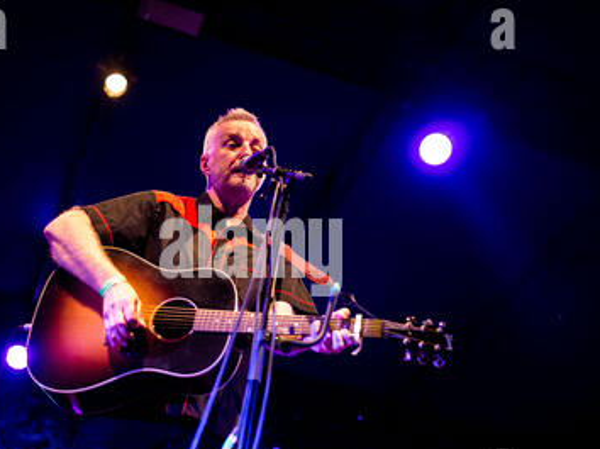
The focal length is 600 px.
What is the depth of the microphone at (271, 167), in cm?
227.7
